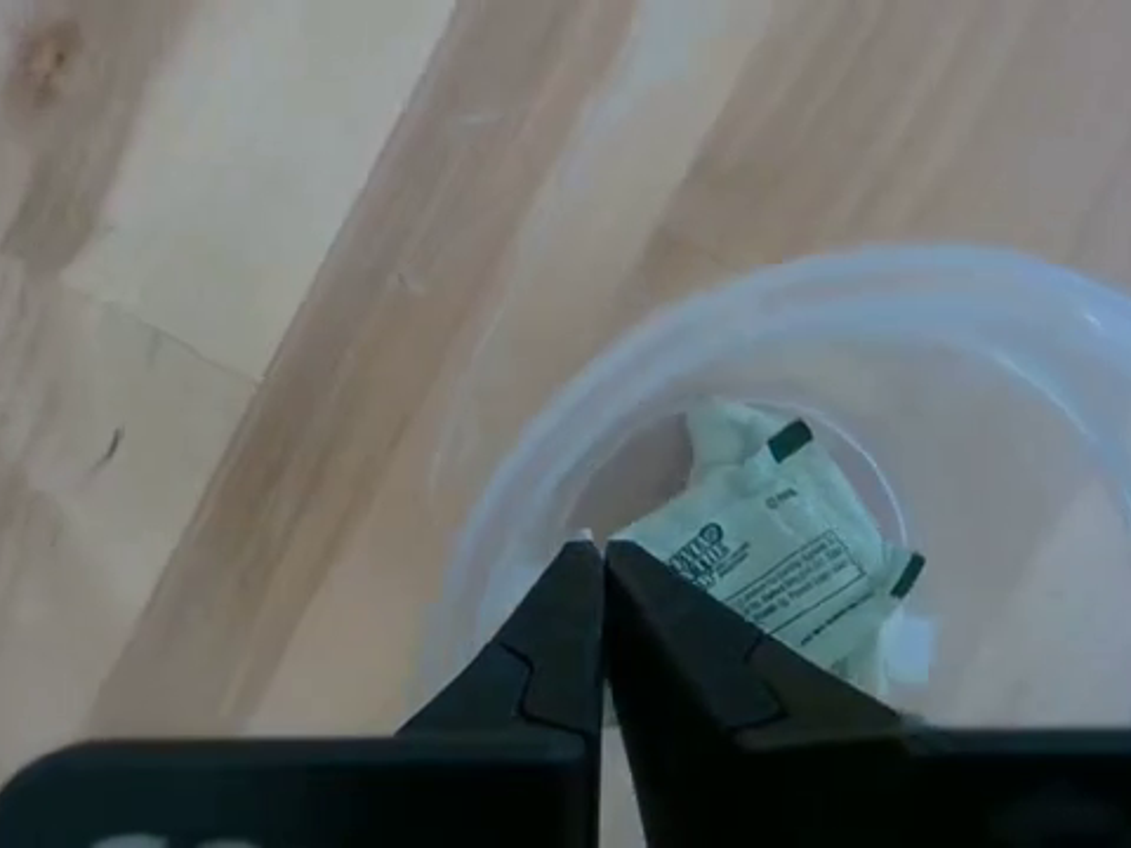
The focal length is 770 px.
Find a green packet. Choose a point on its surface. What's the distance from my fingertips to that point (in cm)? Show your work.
Where the fingertips would meet: pixel (595, 565), depth ≈ 11.0 cm
Green packet: pixel (766, 533), depth ≈ 11.8 cm
Ahead = object depth - fingertip depth = 11.8 - 11.0 = 0.8 cm
Right of the fingertips ≈ 2.7 cm
Down from the fingertips ≈ -0.3 cm
Total distance = √(ahead² + right² + down²) = √(0.8² + 2.7² + (-0.3)²) = 2.8 cm
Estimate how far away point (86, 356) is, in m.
0.129
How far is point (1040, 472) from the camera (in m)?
0.142
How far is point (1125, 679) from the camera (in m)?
0.149
